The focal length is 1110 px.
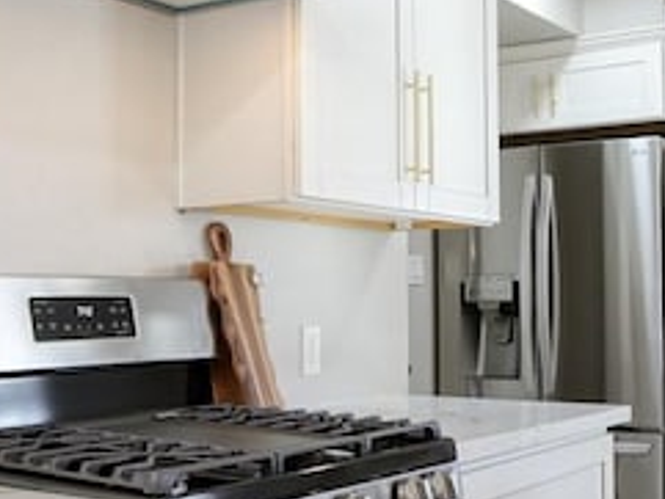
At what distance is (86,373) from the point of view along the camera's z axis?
207cm

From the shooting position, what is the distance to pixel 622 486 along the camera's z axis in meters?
4.18

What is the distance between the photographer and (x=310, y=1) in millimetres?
2334

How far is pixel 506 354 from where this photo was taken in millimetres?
4356

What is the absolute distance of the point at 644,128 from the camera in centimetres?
432

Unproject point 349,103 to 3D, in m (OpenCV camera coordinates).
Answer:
(0.03, -0.32, 2.44)

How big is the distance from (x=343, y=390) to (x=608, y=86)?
6.73 ft

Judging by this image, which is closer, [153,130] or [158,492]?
[158,492]

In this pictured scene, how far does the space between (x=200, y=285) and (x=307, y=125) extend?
0.41 metres

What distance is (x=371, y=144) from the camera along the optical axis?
252 cm

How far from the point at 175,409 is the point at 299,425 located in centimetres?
33

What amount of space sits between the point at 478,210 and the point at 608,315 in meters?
1.48

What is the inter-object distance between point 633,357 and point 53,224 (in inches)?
105

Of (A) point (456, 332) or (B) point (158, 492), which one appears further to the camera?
(A) point (456, 332)

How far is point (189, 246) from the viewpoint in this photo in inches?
96.8

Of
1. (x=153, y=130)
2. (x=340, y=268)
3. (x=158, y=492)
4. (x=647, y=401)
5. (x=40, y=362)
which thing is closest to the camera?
(x=158, y=492)

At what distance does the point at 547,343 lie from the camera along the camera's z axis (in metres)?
4.29

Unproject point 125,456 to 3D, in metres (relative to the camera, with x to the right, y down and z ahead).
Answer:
(-0.31, 0.31, 1.62)

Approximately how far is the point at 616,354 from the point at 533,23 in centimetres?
129

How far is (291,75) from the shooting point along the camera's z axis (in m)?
2.29

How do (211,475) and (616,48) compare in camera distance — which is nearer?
(211,475)

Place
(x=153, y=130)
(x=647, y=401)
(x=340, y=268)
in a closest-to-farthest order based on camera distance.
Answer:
(x=153, y=130) < (x=340, y=268) < (x=647, y=401)

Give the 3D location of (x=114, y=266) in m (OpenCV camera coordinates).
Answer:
(-0.45, 0.03, 2.26)
